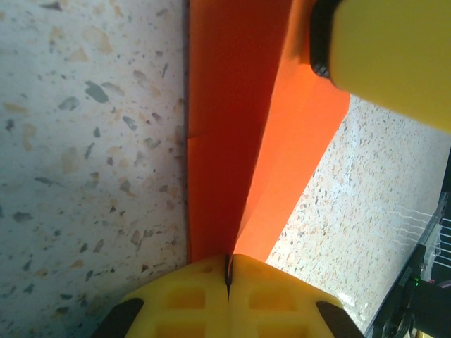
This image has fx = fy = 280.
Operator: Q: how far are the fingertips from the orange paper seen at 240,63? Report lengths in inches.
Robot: 2.6 inches
